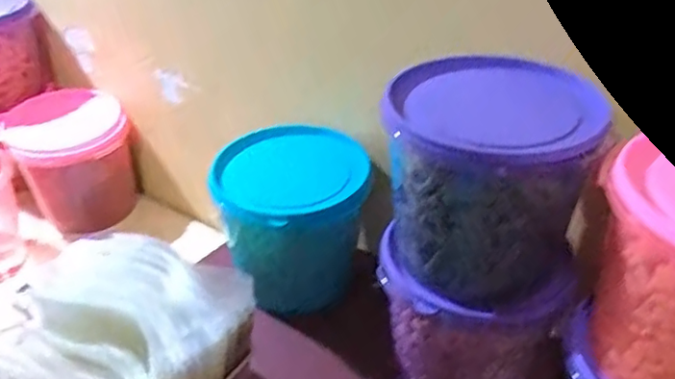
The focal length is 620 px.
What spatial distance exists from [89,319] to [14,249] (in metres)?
0.54

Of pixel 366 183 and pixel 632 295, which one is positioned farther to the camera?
pixel 366 183

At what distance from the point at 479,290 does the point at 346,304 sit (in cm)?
35.2

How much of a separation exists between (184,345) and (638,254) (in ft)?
1.42

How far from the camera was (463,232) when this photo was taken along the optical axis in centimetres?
56.5

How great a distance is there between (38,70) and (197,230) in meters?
0.43

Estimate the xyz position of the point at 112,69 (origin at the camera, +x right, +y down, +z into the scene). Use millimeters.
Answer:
(-439, -233, 1201)

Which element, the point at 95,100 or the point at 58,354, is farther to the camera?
the point at 95,100

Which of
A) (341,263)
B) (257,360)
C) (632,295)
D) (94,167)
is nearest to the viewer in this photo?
(632,295)

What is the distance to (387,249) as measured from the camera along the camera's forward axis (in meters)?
0.67

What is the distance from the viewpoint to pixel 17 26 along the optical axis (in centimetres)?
108.8

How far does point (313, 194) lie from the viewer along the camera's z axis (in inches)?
29.95

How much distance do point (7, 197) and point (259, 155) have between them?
0.47 metres

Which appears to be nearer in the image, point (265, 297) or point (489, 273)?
point (489, 273)

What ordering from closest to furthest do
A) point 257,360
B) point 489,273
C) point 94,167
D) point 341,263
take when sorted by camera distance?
point 489,273, point 257,360, point 341,263, point 94,167

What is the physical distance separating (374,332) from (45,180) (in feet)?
2.12

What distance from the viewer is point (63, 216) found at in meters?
1.22

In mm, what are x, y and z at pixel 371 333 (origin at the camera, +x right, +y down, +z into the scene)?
(54, 227, 974)

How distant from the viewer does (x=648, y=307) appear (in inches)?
18.63

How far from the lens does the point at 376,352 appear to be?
978 mm

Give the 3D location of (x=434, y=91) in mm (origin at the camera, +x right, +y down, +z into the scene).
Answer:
(96, -97, 611)

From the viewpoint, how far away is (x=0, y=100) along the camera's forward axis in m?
1.19

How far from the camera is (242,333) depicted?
0.67 meters
